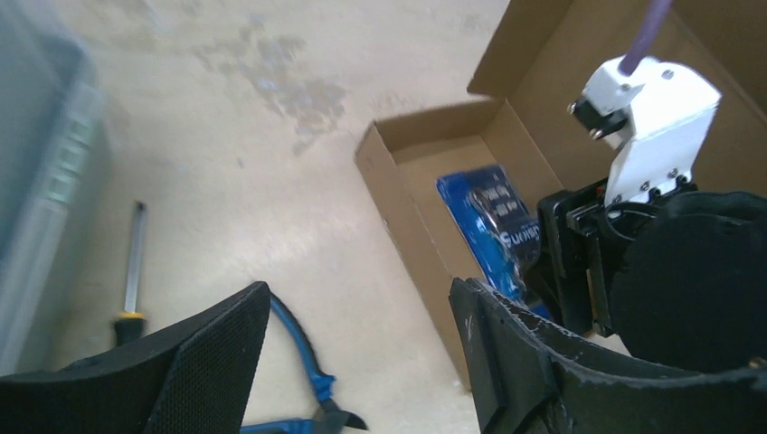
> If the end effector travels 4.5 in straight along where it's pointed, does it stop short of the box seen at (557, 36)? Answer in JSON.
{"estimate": true}
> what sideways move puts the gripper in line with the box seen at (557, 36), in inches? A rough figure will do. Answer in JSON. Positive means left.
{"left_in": -6}
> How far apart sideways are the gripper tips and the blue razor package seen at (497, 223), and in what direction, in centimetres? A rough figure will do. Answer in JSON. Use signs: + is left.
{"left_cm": -12}
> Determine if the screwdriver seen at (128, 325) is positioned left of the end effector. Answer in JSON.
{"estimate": true}
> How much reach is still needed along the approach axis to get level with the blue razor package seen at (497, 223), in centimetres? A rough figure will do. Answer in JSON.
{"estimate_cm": 20}
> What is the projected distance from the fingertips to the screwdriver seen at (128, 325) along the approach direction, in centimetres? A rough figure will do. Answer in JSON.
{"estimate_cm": 5}
